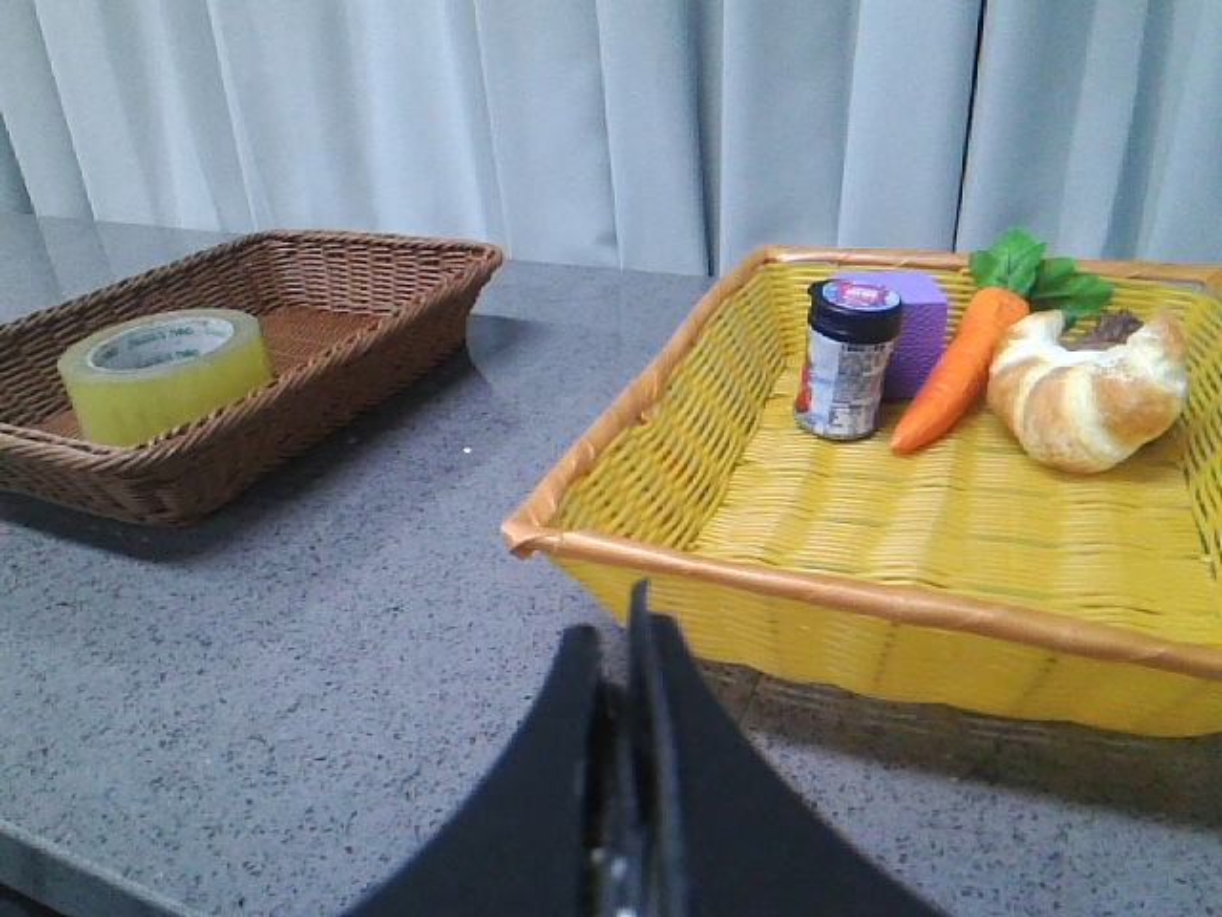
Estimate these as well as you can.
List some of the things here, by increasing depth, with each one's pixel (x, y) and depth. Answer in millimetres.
yellow basket: [969, 572]; 411 mm
croissant: [1083, 411]; 454 mm
yellow tape roll: [136, 381]; 506 mm
orange carrot: [959, 377]; 520 mm
purple box: [921, 341]; 538 mm
brown wicker basket: [348, 318]; 738 mm

